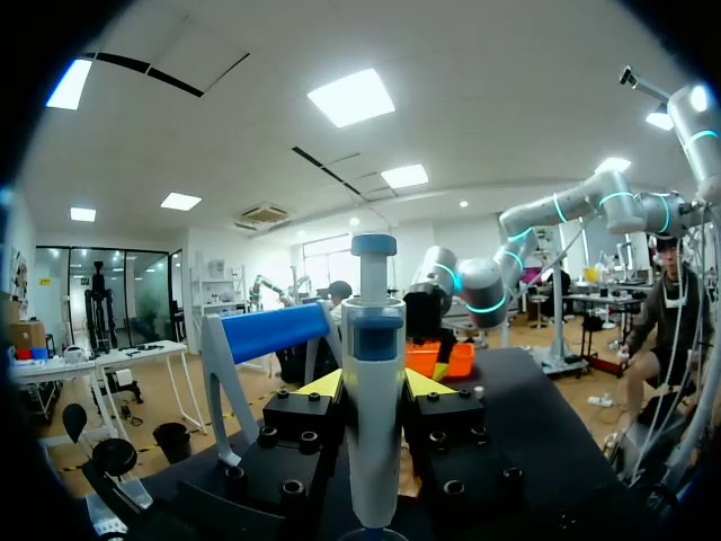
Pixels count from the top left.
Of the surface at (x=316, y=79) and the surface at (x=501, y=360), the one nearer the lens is the surface at (x=501, y=360).
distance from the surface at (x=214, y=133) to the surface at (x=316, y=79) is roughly 1.15 m
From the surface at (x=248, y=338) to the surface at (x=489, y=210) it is 5.66 m.
